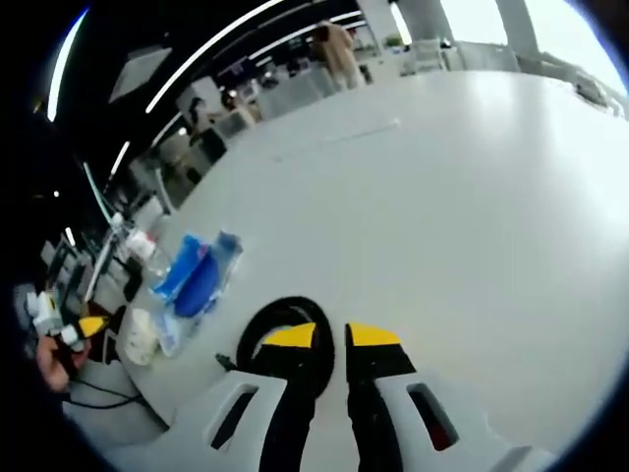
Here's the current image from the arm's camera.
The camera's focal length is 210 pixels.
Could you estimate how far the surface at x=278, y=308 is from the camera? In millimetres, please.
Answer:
about 190mm
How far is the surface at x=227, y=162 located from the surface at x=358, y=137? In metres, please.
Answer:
about 0.550m
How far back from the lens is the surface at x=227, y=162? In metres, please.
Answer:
about 0.713m
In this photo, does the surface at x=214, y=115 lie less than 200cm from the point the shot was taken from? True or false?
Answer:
false
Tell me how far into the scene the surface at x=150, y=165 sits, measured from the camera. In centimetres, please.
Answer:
about 298.4cm
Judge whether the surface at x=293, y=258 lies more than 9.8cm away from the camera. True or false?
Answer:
true
